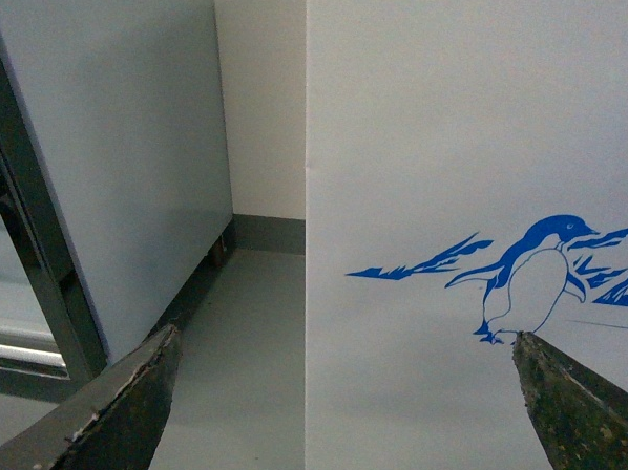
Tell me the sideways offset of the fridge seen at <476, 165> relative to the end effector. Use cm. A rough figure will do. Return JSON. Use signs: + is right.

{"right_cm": 11}

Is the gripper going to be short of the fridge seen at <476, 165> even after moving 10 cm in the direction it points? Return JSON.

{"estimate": true}

